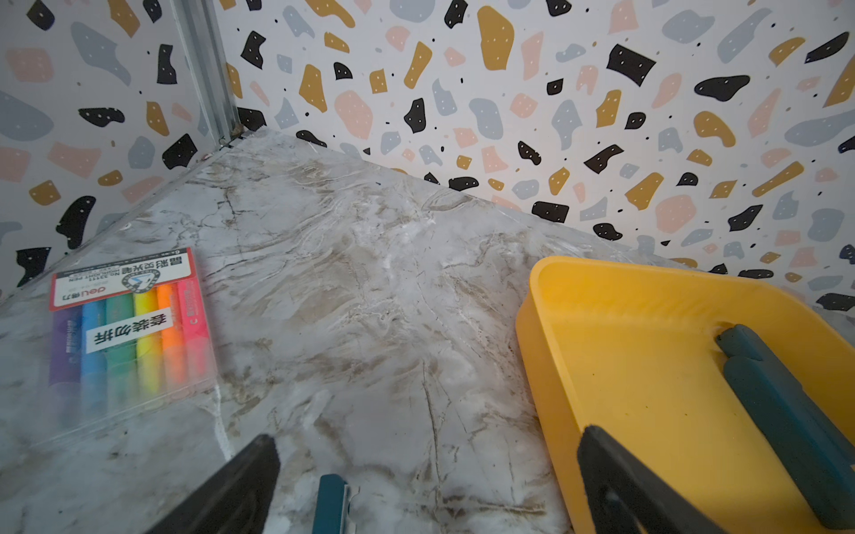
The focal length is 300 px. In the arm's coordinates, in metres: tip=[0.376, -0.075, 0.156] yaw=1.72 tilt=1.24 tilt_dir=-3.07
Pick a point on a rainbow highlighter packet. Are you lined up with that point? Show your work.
Rainbow highlighter packet: at (129, 308)
Going straight down, the gripper lands at: (375, 518)
Gap right in the picture ≈ -0.204 m
Gap up in the picture ≈ 0.115 m
Picture right, in the arm's axes = (cos(yaw), sin(yaw)) = (cos(1.72), sin(1.72)) = (-0.149, 0.989)
Picture up, in the arm's axes = (-sin(yaw), cos(yaw)) = (-0.989, -0.149)
Move = gap right * picture right + gap up * picture up = -0.204 * (-0.149, 0.989) + 0.115 * (-0.989, -0.149) = (-0.083, -0.219) m
New position = tip + move = (0.376, -0.075) + (-0.083, -0.219) = (0.293, -0.294) m
Distance to move = sqrt((-0.083)^2 + (-0.219)^2) = 0.234 m
Lined up (within 0.02 m)? 0.234 >= 0.02, so no
